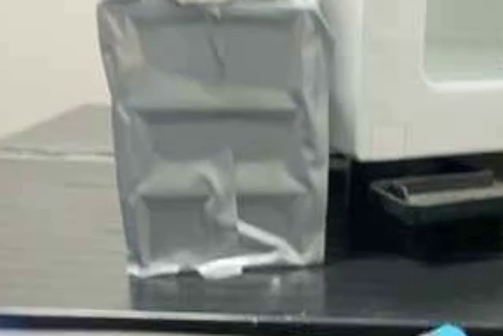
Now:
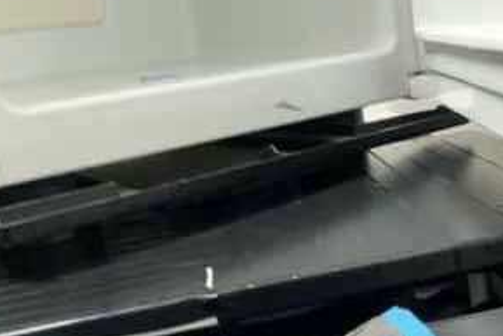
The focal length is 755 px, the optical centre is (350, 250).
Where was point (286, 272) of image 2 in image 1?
out of view
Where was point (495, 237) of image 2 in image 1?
out of view
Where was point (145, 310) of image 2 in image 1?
out of view
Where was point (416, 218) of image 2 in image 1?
out of view
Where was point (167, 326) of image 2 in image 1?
out of view
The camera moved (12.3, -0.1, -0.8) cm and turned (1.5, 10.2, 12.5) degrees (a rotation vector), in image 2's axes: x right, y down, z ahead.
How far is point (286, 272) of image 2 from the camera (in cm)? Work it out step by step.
Match in image 1: out of view, so can't triangulate
Depth by eye: about 31.2 cm
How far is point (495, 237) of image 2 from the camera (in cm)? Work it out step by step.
Match in image 1: out of view, so can't triangulate
Depth by eye: about 32.1 cm
